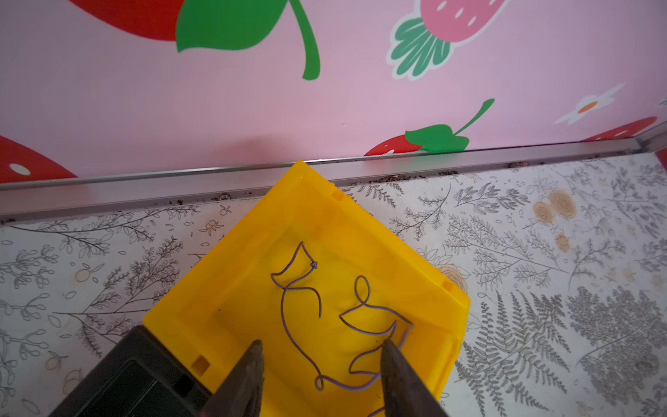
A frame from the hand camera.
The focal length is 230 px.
Query: What does the arm have to do, in the gripper's frame, to bring its fingertips to the metal rail @ x=469, y=158? Use a full sentence.
Result: Expressed in the hand's own frame, the displacement to the metal rail @ x=469, y=158 is 20.2 cm to the right, 1.4 cm up and 25.2 cm forward.
Query: Horizontally speaking, is the yellow bin @ x=425, y=285 right of the tool tip? Reply YES or NO.
Result: YES.
Query: What's the forward offset of the yellow bin @ x=425, y=285 from the fingertips along the tool axis? Use a full sentence.
Result: Along the tool axis, the yellow bin @ x=425, y=285 sits beyond the tool tip by 5.5 cm.
